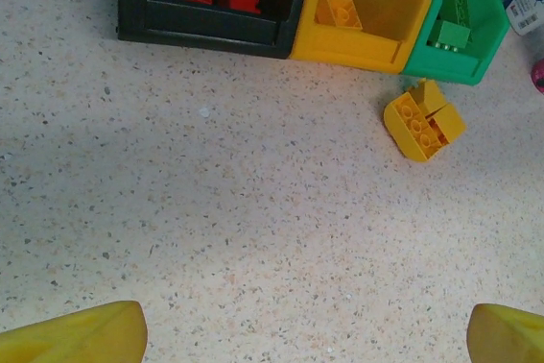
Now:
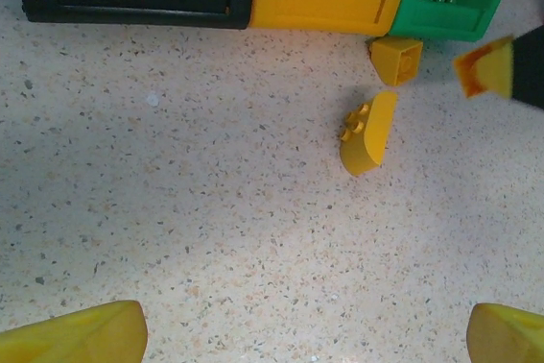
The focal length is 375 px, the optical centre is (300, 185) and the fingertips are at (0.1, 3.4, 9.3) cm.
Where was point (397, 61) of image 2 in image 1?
[407, 97]
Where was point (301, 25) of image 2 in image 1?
[331, 60]
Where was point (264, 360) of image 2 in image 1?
[287, 346]
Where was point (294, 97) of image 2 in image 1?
[319, 120]
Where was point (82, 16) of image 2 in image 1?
[160, 39]
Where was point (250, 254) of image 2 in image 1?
[279, 251]
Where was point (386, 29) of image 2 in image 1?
[400, 68]
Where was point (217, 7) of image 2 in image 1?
[266, 39]
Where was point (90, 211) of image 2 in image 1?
[149, 201]
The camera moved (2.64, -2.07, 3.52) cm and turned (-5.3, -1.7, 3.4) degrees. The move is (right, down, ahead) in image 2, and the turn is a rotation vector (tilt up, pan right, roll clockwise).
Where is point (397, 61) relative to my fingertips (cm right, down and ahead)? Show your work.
Same point in image 1: (407, 97)
Lens distortion: small
Without the rotation = (407, 97) rotated by (5.3, 1.7, -3.4) degrees = (416, 52)
Parallax in x = 416 - 397 = 19 px
Pixels from centre = 416 - 300 = 116 px
Depth = (focal length · move right - pixels from centre · move ahead) / parallax = (375 · 2.64 - 116 · 3.52) / 19 = (990 - 408.32) / 19 = 581.68 / 19 = 30.6 cm
Right of the camera = (x - centre x) · depth / focal length = (397 - 300) · 30.6 / 375 = 7.9 cm
Down from the camera = (y - centre y) · depth / focal length = (61 - 185) · 30.6 / 375 = -10.1 cm
From the fingertips = (right, down, depth) - fingertips = (7.9, -10.1, 30.6) - (0.1, 3.4, 9.3) = (7.8, -13.5, 21.3) cm
Between the fingers? no
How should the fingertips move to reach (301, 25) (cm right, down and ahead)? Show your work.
Same point in image 1: (331, 60)
Lens distortion: small
Without the rotation = (331, 60) rotated by (5.3, 1.7, -3.4) degrees = (335, 18)
Parallax in x = 335 - 301 = 34 px
Pixels from centre = 335 - 300 = 35 px
Depth = (focal length · move right - pixels from centre · move ahead) / parallax = (375 · 2.64 - 35 · 3.52) / 34 = (990 - 123.2) / 34 = 866.8 / 34 = 25.5 cm
Right of the camera = (x - centre x) · depth / focal length = (301 - 300) · 25.5 / 375 = 0.1 cm
Down from the camera = (y - centre y) · depth / focal length = (25 - 185) · 25.5 / 375 = -10.9 cm
From the fingertips = (right, down, depth) - fingertips = (0.1, -10.9, 25.5) - (0.1, 3.4, 9.3) = (0.0, -14.3, 16.2) cm
Between the fingers? no
